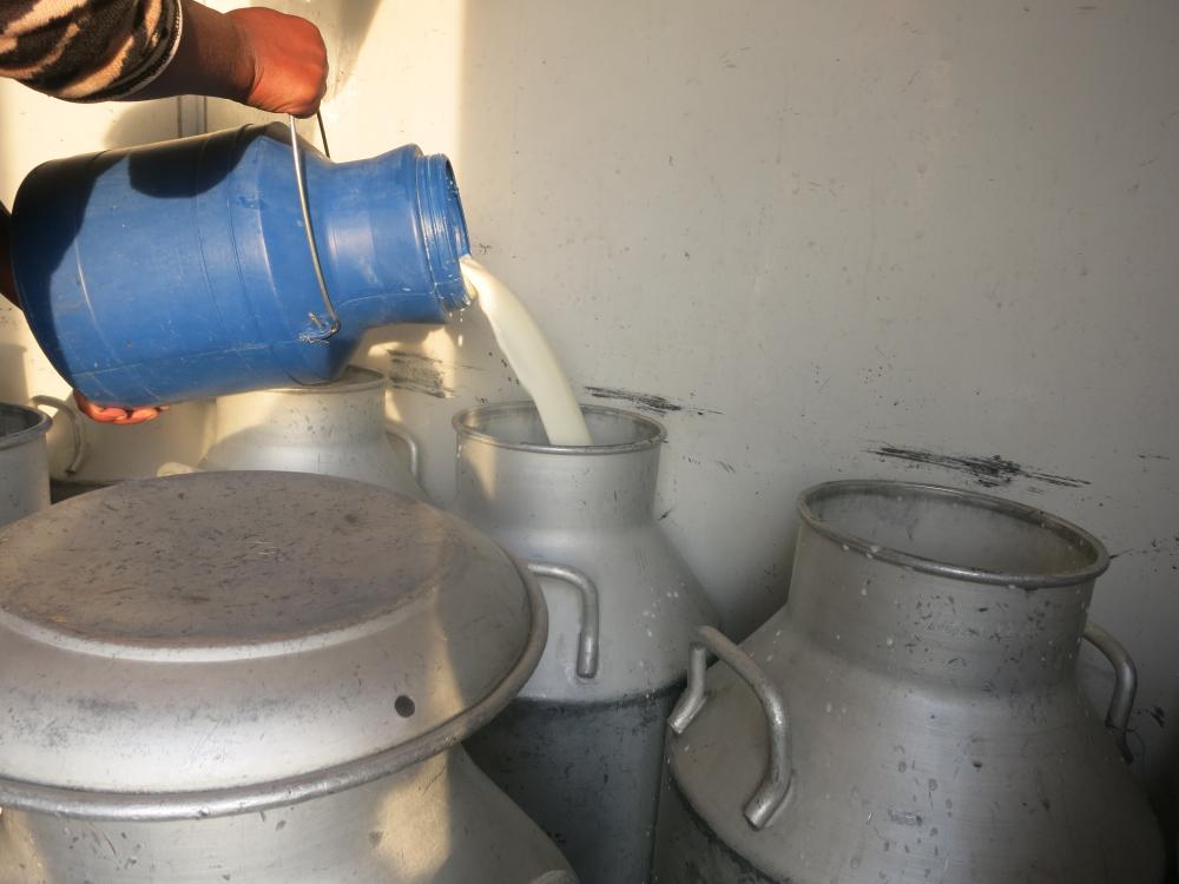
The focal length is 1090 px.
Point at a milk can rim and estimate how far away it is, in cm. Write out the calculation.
Position in the image: (943, 566)
Endpoints: (797, 505), (1108, 561)
Size in the image = √((1108 - 797)² + (561 - 505)²) = 316 px
Actual size ≈ 21.6 cm
Depth = focal length × actual size / size in the image = 1090 × 21.6 / 316 = 74.5 cm
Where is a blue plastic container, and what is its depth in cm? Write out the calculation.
Position in the image: (228, 261)
Endpoints: (19, 282), (465, 236)
Size in the image = √((465 - 19)² + (282 - 236)²) = 448 px
Actual size ≈ 34.3 cm
Depth = focal length × actual size / size in the image = 1090 × 34.3 / 448 = 83.5 cm
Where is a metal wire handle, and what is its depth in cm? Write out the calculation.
Position in the image: (331, 316)
Endpoints: (291, 113), (322, 342)
Size in the image = √((322 - 291)² + (342 - 113)²) = 231 px
Actual size ≈ 17.7 cm
Depth = focal length × actual size / size in the image = 1090 × 17.7 / 231 = 83.5 cm
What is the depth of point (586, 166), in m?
1.131
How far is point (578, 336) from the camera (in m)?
1.170
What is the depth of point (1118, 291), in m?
0.871
